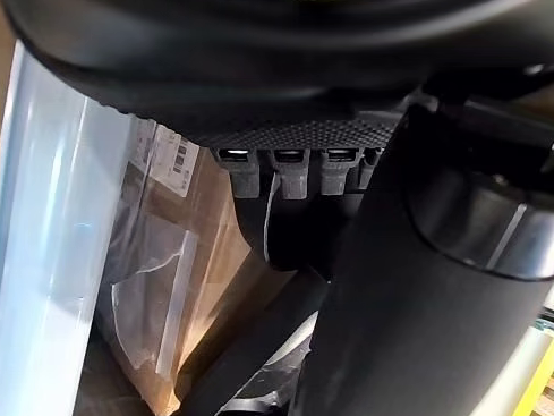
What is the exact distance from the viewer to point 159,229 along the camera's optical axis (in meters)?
0.311

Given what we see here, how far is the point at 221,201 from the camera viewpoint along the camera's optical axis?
25.3 centimetres

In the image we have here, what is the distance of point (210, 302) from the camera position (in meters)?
0.265

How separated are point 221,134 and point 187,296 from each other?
0.216 meters

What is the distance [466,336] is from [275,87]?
2.19 inches

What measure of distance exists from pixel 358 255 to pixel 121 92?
52 millimetres

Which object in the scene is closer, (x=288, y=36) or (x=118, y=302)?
(x=288, y=36)

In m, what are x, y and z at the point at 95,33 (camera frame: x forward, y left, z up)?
(0.052, 0.025, 0.024)

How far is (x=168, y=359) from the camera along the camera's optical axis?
28.7 centimetres

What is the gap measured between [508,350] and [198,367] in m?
0.258

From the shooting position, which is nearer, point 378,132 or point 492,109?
point 492,109

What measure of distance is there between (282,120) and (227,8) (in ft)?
0.097

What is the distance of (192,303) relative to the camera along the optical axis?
270 mm

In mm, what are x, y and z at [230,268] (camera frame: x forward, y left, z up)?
(258, 33, -45)

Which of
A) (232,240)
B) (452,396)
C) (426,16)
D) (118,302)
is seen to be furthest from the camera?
(118,302)

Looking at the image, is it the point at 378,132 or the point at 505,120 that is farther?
the point at 378,132

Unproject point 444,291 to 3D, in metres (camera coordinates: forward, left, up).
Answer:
(0.057, -0.029, -0.015)

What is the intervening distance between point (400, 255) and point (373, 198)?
0.012 m

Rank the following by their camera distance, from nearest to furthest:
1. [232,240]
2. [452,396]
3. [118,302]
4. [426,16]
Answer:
[426,16] → [452,396] → [232,240] → [118,302]

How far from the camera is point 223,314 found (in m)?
0.270

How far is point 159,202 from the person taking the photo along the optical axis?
12.40 inches

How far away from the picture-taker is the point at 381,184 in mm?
64

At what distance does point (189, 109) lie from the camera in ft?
0.221
